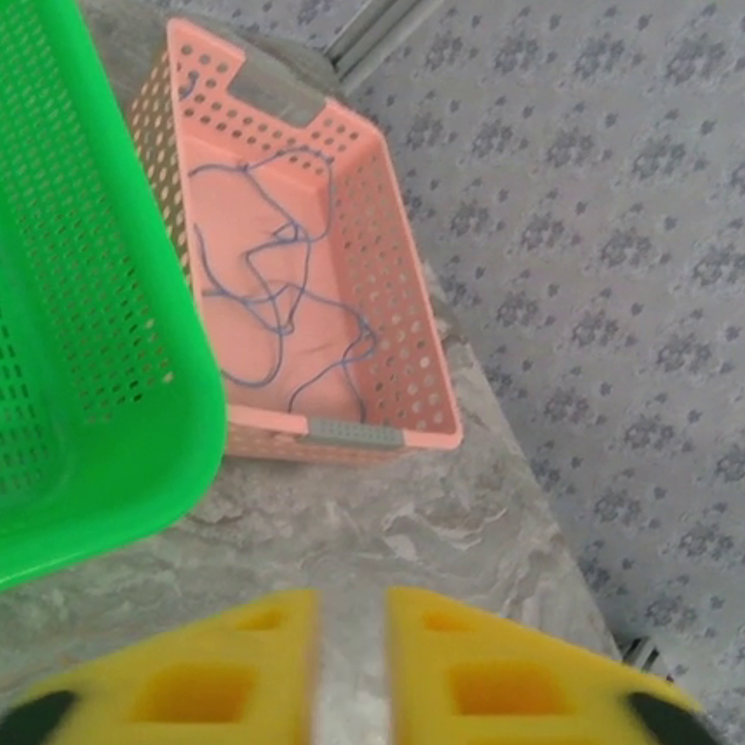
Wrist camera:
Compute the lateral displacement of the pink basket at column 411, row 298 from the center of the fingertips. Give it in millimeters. 48 right
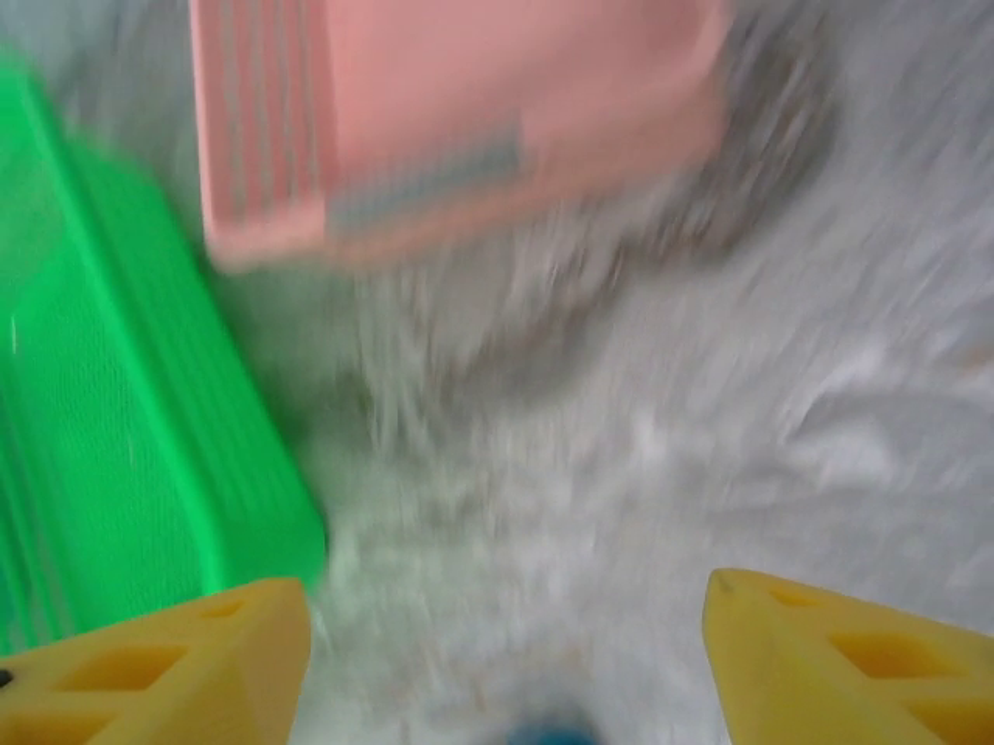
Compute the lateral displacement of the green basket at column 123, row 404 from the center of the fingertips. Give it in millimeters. 244 left
